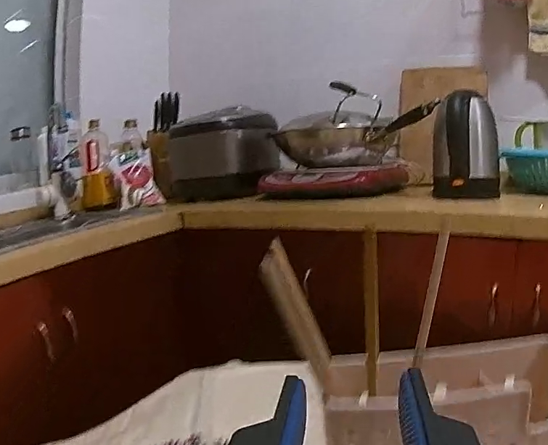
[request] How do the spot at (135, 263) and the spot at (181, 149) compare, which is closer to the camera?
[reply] the spot at (135, 263)
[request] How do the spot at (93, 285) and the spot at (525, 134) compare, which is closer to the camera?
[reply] the spot at (93, 285)
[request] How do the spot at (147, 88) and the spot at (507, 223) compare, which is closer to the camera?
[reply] the spot at (507, 223)
